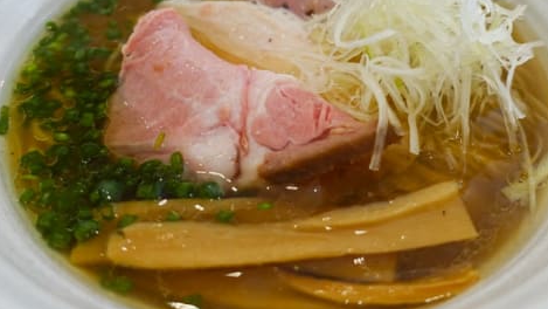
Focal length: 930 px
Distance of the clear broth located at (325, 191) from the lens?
Approx. 26.1 centimetres.

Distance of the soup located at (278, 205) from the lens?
Approx. 25.6 centimetres.

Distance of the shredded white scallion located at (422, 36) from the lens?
Approx. 27.0 centimetres.

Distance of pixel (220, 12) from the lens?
Approx. 30.1 centimetres.

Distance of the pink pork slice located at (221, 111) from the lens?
Approx. 26.5 centimetres.

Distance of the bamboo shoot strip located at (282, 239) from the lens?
Approx. 24.2 centimetres.

